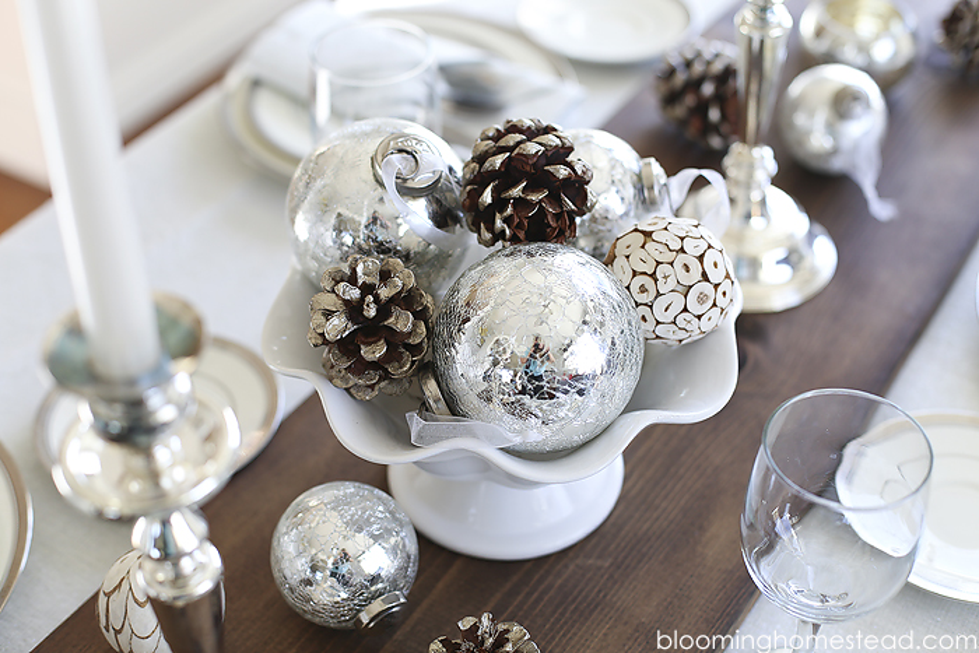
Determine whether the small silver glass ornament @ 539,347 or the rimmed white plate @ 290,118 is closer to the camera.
the small silver glass ornament
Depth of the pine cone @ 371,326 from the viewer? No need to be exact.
662 mm
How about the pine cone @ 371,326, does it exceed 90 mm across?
no
